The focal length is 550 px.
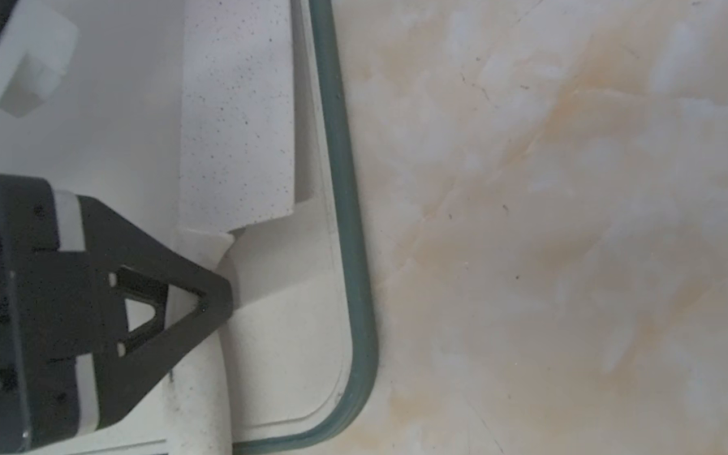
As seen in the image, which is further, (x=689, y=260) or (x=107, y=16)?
(x=107, y=16)

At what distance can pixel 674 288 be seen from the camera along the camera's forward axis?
0.570 ft

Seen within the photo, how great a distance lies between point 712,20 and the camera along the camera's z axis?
0.179 metres

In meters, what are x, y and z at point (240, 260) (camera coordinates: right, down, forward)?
(-0.053, 0.014, 0.246)

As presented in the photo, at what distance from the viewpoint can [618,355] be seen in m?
0.179

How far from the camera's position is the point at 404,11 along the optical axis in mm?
232

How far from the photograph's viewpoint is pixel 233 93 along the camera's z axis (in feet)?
0.851

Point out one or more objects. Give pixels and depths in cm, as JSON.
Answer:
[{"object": "knife", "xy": [239, 67], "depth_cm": 26.0}]

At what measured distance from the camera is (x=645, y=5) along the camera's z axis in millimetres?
190

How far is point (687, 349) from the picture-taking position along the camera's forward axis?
0.170m

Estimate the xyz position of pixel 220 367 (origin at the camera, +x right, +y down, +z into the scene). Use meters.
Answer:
(-0.058, 0.054, 0.231)

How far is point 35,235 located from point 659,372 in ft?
0.627

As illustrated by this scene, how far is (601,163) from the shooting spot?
0.189 m

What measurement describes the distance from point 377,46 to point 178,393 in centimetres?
15.7

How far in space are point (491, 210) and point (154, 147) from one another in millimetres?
169

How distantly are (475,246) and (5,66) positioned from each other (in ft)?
0.534

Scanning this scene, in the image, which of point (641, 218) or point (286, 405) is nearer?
point (641, 218)

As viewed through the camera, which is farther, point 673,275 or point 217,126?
point 217,126
